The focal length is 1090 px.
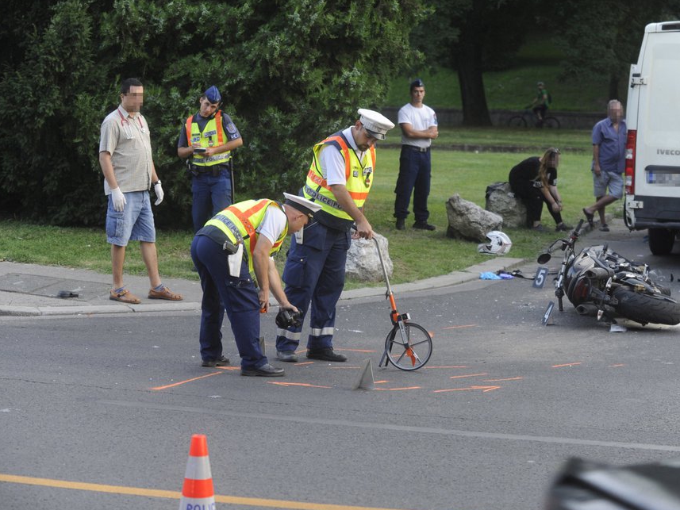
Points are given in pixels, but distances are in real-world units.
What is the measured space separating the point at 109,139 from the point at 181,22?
12.2 ft

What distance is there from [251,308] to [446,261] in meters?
5.90

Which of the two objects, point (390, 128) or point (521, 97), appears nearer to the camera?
point (390, 128)

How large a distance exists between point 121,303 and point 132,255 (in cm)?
236

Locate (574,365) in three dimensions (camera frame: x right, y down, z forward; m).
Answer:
(1.83, 0.86, 8.40)

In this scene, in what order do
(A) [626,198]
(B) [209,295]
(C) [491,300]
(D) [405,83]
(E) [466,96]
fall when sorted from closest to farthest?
1. (B) [209,295]
2. (C) [491,300]
3. (A) [626,198]
4. (E) [466,96]
5. (D) [405,83]

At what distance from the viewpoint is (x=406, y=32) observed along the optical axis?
1527cm

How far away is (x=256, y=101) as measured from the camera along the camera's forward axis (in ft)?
46.4

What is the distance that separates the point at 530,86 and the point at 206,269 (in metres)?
48.2

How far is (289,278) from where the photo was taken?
8.32 meters

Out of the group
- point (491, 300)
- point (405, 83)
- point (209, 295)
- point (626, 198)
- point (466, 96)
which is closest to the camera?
point (209, 295)

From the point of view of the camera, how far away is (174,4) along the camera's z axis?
1359cm

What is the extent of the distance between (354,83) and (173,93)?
232 cm

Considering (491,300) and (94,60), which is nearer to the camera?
(491,300)

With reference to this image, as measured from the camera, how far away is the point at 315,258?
27.2 feet

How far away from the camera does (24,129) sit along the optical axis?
44.3 feet

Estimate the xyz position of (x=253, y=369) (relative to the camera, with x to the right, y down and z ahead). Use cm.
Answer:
(-62, 82, 781)

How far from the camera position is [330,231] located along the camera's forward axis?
835cm

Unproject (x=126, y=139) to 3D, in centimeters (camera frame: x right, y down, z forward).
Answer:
(-206, -111, 1052)

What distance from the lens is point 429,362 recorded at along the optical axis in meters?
8.42

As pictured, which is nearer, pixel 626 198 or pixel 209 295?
pixel 209 295

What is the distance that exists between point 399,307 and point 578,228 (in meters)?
1.96

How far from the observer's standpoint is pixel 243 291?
7.63 metres
